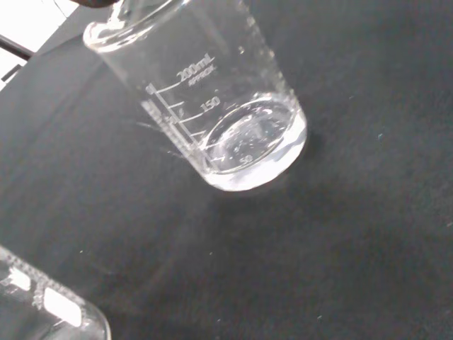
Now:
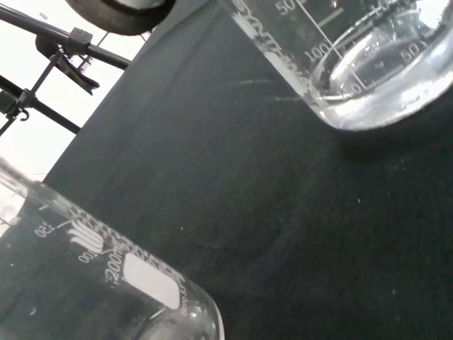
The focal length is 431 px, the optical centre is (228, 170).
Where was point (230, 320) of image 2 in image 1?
[115, 331]
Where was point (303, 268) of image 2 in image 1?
[169, 298]
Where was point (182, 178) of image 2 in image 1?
[84, 205]
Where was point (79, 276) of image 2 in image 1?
[14, 308]
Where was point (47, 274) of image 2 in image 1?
out of view
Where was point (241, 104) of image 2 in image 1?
[140, 146]
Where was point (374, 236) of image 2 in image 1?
[215, 281]
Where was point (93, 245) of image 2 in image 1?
[24, 285]
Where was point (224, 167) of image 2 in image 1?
[121, 203]
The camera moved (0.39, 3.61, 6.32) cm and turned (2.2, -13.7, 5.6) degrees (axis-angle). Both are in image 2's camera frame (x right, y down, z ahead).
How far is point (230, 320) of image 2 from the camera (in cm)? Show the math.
Match in image 1: (115, 331)
Lens distortion: small
With the camera's turn undone = (115, 331) rotated by (-2.2, 13.7, -5.6) degrees = (236, 350)
Shift in y = 350 - 320 = 30 px
Pixels from centre = 350 - 170 = 180 px
Depth = (focal length × move down - pixels from centre × move ahead) / shift = (431 × 3.61 - 180 × 6.32) / 30 = (1555.91 - 1137.6) / 30 = 418.31 / 30 = 13.9 cm
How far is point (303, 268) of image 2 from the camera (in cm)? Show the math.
Match in image 1: (169, 298)
Lens distortion: small
With the camera's turn undone = (169, 298) rotated by (-2.2, 13.7, -5.6) degrees = (286, 316)
Shift in y = 316 - 268 = 48 px
Pixels from centre = 316 - 170 = 146 px
Depth = (focal length × move down - pixels from centre × move ahead) / shift = (431 × 3.61 - 146 × 6.32) / 48 = (1555.91 - 922.72) / 48 = 633.19 / 48 = 13.2 cm
